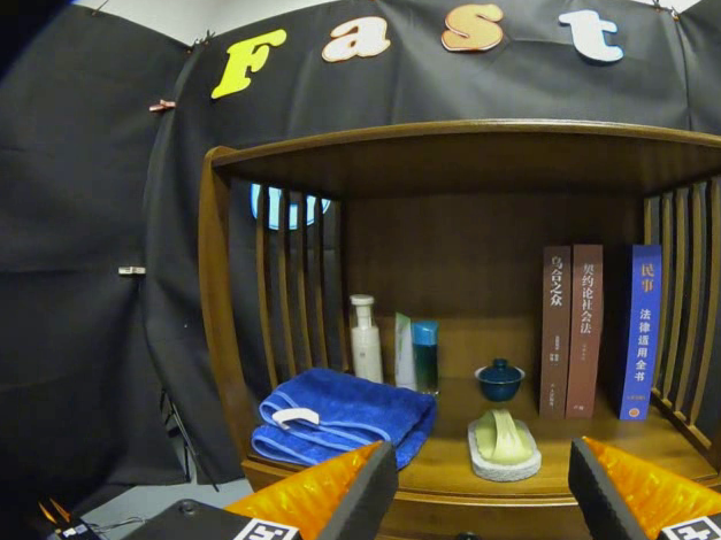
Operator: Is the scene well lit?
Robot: Yes, the shelf and the things on it are lit well enough to see clearly.
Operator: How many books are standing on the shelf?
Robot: There are three books standing on the shelf.
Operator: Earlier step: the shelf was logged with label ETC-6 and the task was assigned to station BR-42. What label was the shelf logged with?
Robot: The shelf was logged with label ETC-6.
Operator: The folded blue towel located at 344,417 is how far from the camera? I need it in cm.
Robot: 39.0
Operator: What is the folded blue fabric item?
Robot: It is a towel.
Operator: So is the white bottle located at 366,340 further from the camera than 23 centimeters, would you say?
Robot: yes
